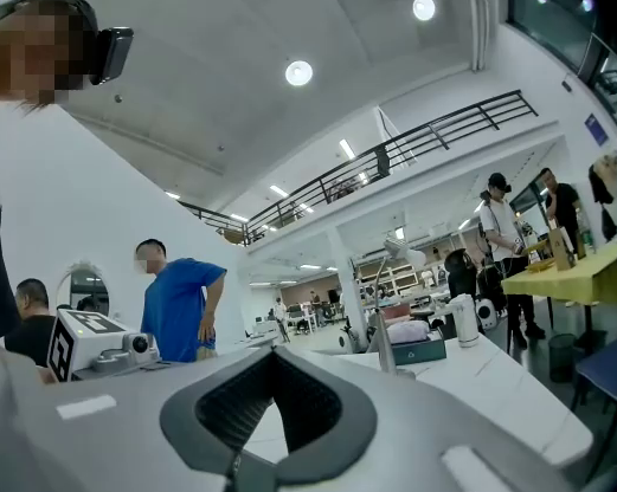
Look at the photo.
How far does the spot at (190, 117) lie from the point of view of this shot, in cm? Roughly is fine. I'd estimate 350 cm.
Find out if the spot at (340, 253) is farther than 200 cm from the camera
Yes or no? Yes
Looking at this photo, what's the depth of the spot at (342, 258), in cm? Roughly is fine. Close to 334 cm.
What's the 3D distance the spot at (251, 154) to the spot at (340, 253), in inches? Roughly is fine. Looks like 161 in.
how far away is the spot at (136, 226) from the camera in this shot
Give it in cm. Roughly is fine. I'd say 127 cm.
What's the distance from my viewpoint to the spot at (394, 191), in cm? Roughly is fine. Roughly 307 cm from the viewpoint.
